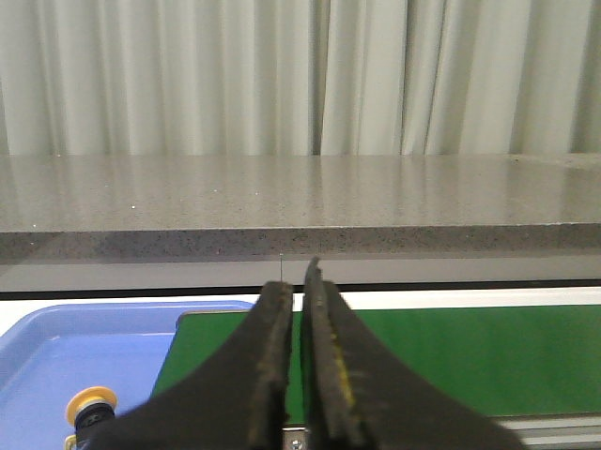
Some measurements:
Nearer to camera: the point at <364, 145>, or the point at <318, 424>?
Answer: The point at <318, 424>
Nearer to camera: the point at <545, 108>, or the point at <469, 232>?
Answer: The point at <469, 232>
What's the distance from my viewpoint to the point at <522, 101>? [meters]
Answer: 1.22 m
